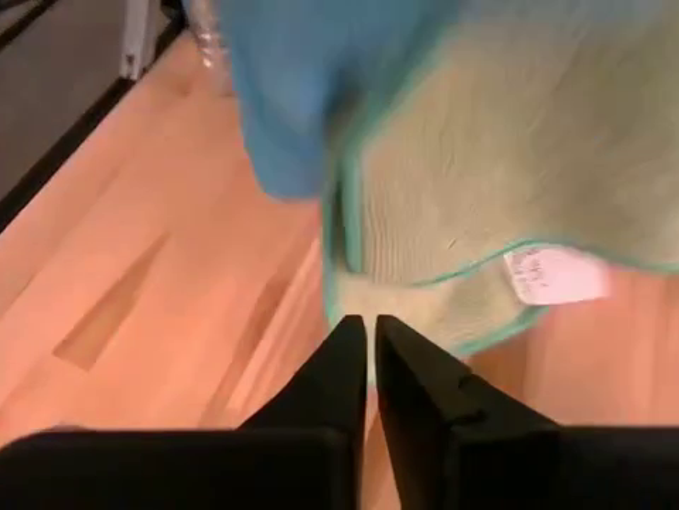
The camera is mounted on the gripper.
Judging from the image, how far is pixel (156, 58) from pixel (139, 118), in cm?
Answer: 8 centimeters
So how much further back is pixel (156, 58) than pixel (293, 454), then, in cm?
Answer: 42 centimeters
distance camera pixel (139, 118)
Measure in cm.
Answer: 41 centimeters
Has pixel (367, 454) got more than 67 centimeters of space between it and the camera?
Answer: no
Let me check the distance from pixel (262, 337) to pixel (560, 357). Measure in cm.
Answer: 20 centimeters
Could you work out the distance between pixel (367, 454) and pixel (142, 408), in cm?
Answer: 14 centimeters
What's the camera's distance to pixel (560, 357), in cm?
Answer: 30 centimeters
